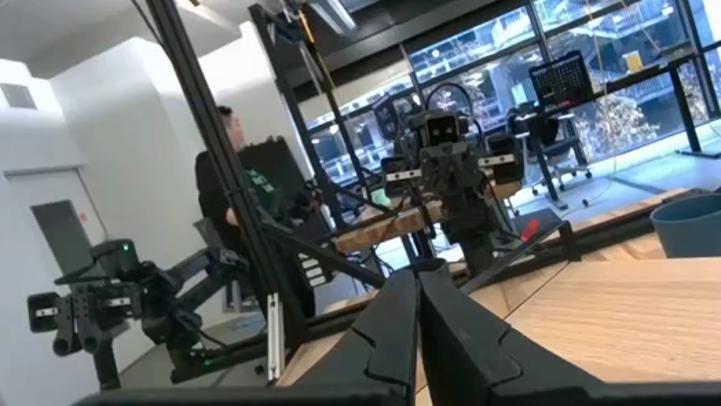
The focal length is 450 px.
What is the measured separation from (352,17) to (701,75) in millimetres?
3554

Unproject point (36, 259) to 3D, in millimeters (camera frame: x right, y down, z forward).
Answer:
(-2546, 446, 3622)

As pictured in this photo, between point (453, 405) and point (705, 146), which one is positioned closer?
point (453, 405)

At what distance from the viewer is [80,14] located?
3838mm

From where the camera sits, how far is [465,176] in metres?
0.576

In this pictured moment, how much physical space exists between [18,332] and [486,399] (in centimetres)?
418.0

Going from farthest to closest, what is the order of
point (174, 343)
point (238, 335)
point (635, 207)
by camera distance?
point (238, 335) > point (174, 343) > point (635, 207)

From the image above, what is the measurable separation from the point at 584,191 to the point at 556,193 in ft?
1.203

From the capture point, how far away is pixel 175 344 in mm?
886

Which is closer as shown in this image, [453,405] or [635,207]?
[453,405]

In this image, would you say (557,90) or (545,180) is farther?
(545,180)

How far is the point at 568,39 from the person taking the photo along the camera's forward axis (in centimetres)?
444.6

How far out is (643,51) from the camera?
14.037ft

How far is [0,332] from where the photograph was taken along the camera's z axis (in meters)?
3.209

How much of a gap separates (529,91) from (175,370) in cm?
452.6

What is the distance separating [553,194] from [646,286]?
4.909 m

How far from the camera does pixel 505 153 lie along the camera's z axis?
0.593 m

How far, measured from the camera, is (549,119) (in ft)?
15.236

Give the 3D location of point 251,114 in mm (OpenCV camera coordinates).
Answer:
(-1095, -886, 4604)

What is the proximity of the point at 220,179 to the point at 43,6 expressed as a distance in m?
3.867

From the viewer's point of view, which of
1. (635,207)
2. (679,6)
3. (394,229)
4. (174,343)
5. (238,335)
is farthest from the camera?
(679,6)

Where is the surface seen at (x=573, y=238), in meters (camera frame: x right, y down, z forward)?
(0.371, 0.062, 0.761)

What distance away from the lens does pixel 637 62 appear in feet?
14.110
